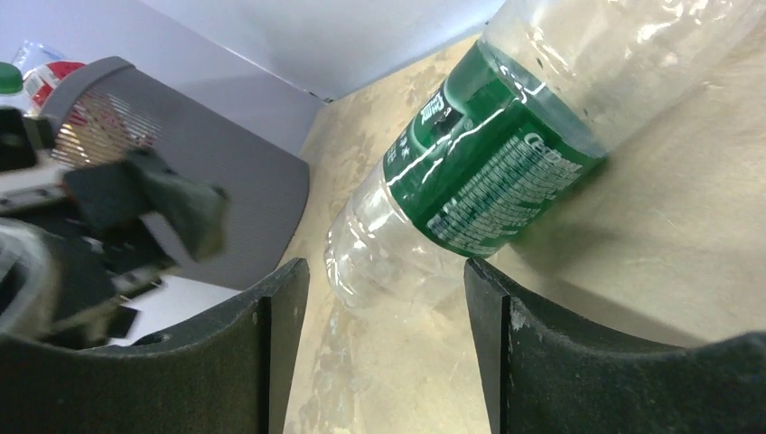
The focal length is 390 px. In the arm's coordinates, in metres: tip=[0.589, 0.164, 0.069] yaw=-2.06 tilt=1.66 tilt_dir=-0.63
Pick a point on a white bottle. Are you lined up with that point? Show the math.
White bottle: pixel (575, 67)
Spot straight below the gripper: (408, 273)
Error right in the image ≈ 0.090 m
Error up in the image ≈ 0.010 m
Image right, in the arm's axes = (cos(yaw), sin(yaw)) = (cos(-2.06), sin(-2.06)) = (-0.470, -0.883)
Image up, in the arm's axes = (-sin(yaw), cos(yaw)) = (0.883, -0.470)
Move = error right × image right + error up × image up = 0.090 × (-0.470, -0.883) + 0.010 × (0.883, -0.470) = (-0.033, -0.084) m
Goal = tip + move = (0.589, 0.164) + (-0.033, -0.084) = (0.556, 0.080) m
Length of the move = √((-0.033)² + (-0.084)²) = 0.090 m
Lined up (within 0.02 m)? 0.090 ≥ 0.02, so no
